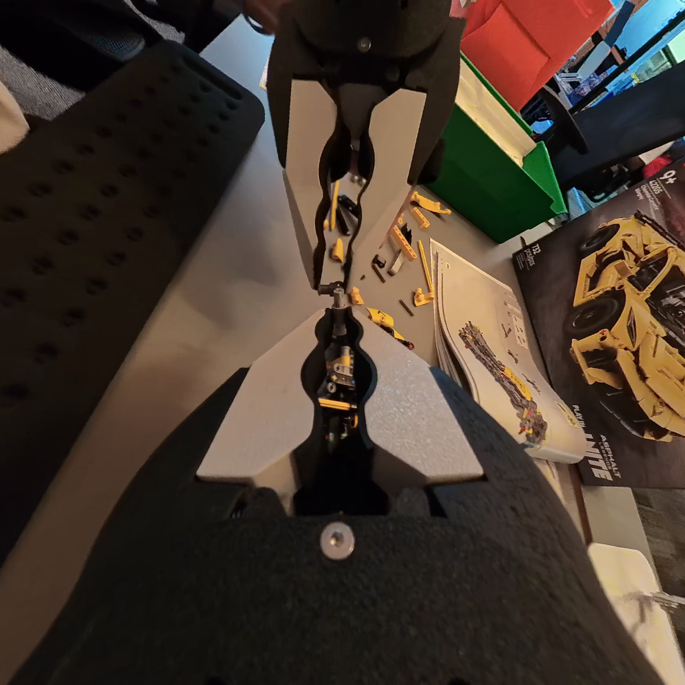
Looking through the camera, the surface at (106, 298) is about 6.3 inches away.
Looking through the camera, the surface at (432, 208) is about 17.0 inches away.
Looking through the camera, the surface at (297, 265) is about 10.4 inches away.
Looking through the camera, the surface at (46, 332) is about 5.6 inches away.
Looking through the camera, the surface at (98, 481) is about 5.8 inches away.
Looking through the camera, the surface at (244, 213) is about 10.0 inches away.
